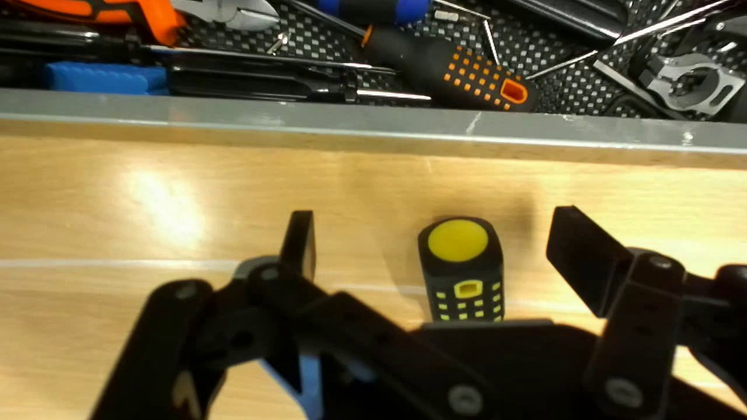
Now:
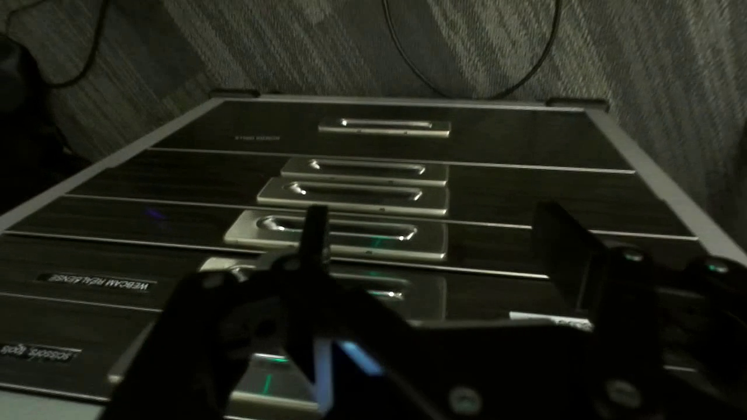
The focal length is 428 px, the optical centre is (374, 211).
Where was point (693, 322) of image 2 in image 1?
on the gripper
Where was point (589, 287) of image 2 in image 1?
on the gripper
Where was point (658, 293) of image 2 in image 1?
on the gripper
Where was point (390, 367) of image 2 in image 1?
on the gripper
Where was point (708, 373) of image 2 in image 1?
on the gripper
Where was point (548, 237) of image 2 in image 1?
on the gripper
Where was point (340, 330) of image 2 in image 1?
on the gripper
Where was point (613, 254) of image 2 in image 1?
on the gripper
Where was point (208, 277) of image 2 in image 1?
on the gripper
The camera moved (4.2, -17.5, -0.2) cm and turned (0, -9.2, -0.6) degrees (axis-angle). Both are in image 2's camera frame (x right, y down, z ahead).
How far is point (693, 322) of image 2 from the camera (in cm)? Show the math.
Same point in image 1: it moves with the camera, so can't triangulate
Depth ≈ 11.5 cm
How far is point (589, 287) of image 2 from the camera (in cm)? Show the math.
Same point in image 1: it moves with the camera, so can't triangulate
Depth ≈ 13.3 cm
